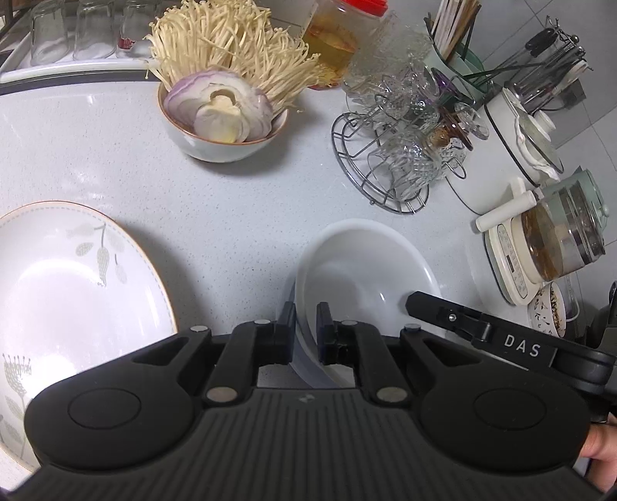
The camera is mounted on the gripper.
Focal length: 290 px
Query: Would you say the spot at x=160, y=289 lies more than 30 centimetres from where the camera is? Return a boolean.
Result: false
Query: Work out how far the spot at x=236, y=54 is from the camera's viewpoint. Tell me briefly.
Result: It's roughly 19.3 centimetres from the lens.
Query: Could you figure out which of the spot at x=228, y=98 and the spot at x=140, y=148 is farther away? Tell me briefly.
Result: The spot at x=140, y=148.
